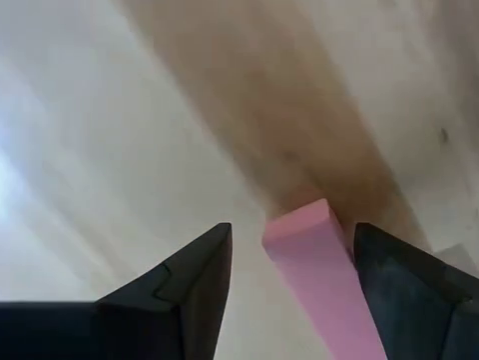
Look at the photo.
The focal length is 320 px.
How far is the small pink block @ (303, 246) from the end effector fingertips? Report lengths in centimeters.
0.9 cm.
